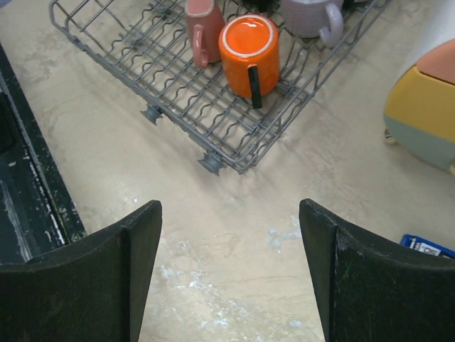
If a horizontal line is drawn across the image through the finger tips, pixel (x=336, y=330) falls below it.
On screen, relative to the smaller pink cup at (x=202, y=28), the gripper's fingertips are lower.
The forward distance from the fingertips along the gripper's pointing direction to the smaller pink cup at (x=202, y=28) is 343 mm.
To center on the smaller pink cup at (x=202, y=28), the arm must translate left.
